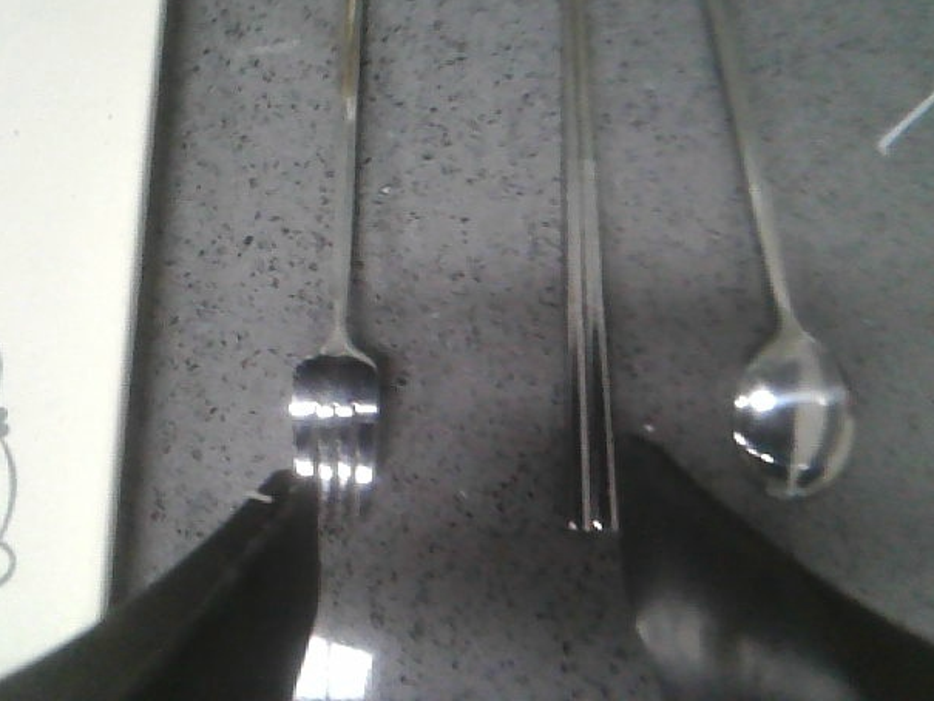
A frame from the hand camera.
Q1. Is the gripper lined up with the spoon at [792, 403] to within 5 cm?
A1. No

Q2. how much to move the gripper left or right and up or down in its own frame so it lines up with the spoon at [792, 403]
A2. 9.8 cm to the right, 3.8 cm down

